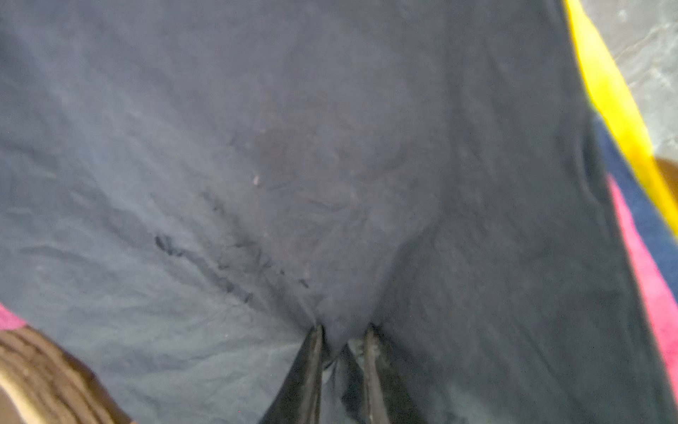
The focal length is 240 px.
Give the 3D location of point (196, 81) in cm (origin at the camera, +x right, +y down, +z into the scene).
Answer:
(-5.3, -4.2, 8.7)

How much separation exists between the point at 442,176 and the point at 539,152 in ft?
0.118

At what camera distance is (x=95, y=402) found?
123 mm

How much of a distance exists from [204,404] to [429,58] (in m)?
0.156

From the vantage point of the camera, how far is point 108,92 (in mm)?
85

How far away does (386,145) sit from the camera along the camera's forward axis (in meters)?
0.088

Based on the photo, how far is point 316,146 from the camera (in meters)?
0.088

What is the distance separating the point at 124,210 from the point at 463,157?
0.129 m

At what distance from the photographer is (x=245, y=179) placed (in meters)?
0.088

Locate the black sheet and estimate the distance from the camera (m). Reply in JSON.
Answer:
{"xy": [293, 165], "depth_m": 0.089}

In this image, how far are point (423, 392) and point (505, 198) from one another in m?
0.077

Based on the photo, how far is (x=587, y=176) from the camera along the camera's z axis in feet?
0.287

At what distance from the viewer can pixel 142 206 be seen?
0.088m

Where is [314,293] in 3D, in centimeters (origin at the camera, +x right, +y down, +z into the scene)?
(-1.0, 3.1, 9.1)

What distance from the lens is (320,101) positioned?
0.087 meters
